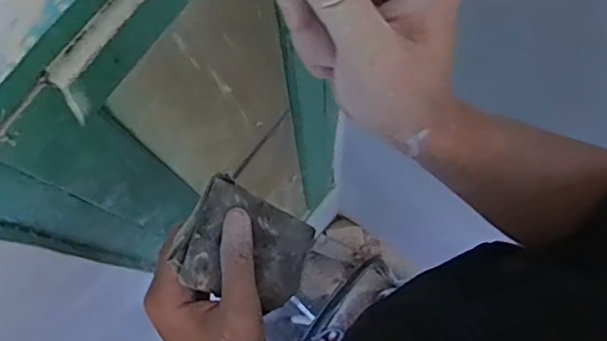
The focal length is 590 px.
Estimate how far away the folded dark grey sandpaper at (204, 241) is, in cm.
41.4
